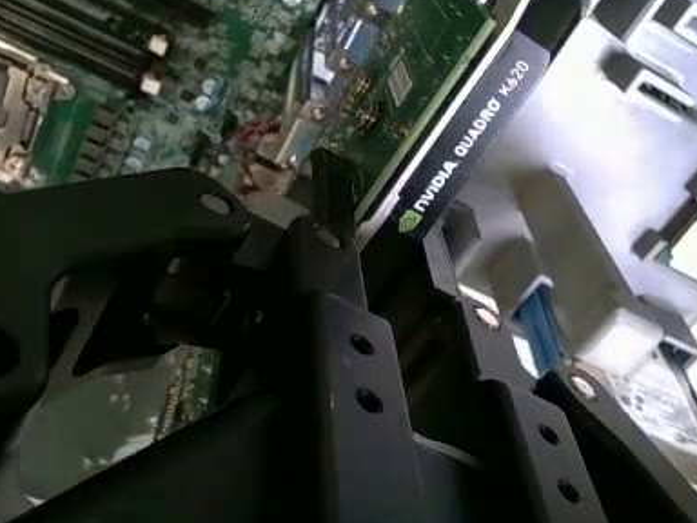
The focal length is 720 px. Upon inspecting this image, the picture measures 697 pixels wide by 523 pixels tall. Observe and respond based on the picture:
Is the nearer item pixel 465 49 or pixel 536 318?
pixel 465 49

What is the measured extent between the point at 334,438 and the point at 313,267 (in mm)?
38

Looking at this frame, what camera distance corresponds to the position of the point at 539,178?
404 mm

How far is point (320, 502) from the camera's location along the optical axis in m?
0.067

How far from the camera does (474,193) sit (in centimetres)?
41.3

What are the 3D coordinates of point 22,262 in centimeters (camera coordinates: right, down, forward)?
(-3.6, 0.0, 7.8)

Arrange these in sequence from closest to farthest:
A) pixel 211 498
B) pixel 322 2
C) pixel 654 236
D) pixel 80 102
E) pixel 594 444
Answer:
pixel 211 498
pixel 594 444
pixel 322 2
pixel 80 102
pixel 654 236

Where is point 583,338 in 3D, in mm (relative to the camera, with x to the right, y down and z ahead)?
(98, 32, 301)

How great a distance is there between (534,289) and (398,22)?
0.914 ft

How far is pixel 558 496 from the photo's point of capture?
81mm

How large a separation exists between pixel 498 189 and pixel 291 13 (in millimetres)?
155

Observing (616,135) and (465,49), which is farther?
(616,135)

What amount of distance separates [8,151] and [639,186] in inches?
13.70

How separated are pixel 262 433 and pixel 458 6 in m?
0.086

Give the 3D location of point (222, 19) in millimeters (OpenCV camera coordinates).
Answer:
(-61, -116, 339)

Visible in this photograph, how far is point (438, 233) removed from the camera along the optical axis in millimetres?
142

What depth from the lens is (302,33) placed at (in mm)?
345

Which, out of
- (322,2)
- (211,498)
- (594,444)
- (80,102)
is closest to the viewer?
(211,498)

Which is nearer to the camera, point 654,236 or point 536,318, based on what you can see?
point 536,318

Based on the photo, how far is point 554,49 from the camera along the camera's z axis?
0.120 metres

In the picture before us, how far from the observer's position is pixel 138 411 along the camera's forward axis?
0.333m

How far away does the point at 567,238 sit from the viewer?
355 mm

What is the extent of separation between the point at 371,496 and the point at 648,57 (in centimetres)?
35.7
